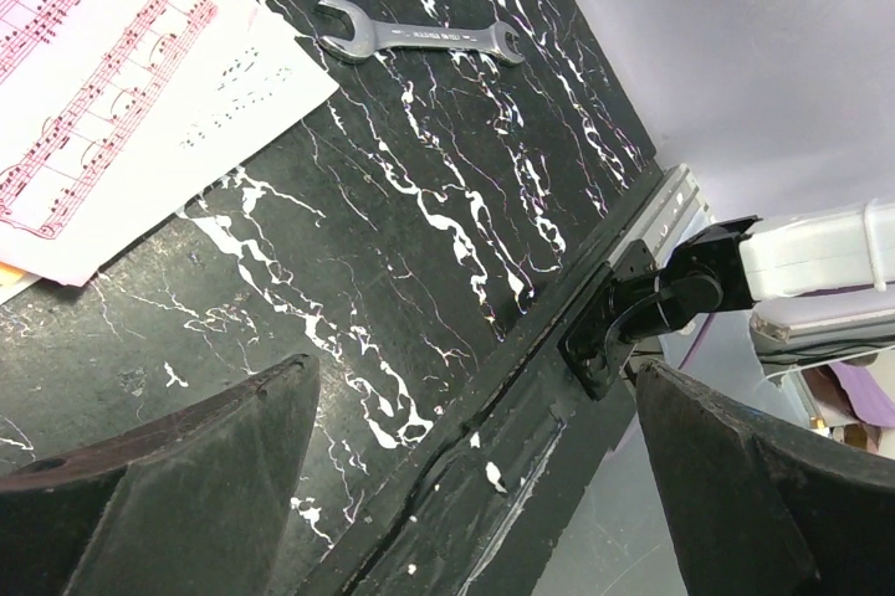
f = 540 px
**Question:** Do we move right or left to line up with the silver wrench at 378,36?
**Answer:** left

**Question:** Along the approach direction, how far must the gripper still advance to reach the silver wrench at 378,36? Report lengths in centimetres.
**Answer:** 34

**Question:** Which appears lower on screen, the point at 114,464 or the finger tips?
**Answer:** the point at 114,464

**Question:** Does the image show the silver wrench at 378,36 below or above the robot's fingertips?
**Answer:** above

